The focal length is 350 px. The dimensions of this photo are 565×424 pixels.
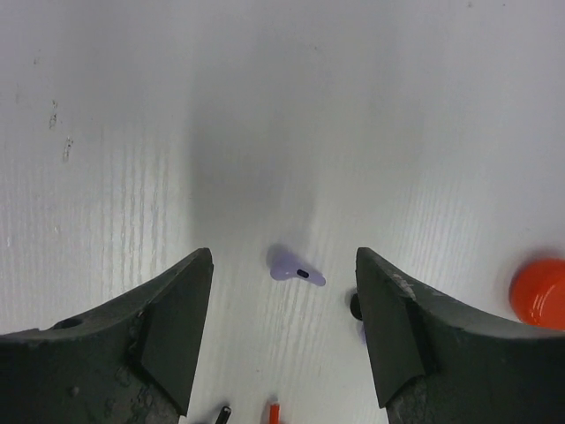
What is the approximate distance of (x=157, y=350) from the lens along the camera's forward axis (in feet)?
0.28

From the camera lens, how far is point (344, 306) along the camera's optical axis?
0.666ft

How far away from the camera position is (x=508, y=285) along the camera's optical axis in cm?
22.1

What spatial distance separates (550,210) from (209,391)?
236mm

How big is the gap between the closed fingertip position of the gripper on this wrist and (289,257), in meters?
0.04

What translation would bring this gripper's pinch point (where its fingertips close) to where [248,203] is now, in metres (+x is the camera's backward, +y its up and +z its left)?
(-0.030, 0.023, 0.018)

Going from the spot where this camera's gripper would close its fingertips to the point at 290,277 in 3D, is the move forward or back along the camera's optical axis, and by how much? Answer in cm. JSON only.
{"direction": "forward", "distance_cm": 4.1}

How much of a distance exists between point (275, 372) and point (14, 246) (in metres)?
0.15

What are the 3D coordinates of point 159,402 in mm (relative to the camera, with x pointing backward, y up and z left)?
(-88, -49, 33)

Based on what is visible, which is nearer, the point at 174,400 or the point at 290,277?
the point at 174,400

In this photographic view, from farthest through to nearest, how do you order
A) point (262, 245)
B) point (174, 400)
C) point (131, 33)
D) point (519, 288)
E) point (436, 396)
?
point (519, 288), point (262, 245), point (131, 33), point (174, 400), point (436, 396)

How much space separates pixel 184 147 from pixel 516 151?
0.614ft

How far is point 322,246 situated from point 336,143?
56 mm

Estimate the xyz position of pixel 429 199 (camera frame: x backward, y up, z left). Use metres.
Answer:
(-0.197, 0.007, -0.081)

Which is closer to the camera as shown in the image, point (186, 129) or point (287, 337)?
point (186, 129)

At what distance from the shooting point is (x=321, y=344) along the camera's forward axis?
206 millimetres

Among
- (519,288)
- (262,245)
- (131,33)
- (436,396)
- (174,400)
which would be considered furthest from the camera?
(519,288)

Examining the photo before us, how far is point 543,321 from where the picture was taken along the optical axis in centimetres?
20.8

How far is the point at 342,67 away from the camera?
17.2 centimetres

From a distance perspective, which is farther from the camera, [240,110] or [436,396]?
[240,110]

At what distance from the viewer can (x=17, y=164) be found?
6.12 inches

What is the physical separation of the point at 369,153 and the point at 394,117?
23 mm

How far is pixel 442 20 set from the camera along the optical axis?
0.17 meters

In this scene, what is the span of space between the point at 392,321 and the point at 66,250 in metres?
0.16

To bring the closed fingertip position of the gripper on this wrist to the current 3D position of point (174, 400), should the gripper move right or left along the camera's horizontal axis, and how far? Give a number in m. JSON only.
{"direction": "left", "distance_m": 0.030}

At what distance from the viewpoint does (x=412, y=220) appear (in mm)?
198

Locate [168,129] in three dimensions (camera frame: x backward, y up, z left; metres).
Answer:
(-0.164, 0.039, 0.057)
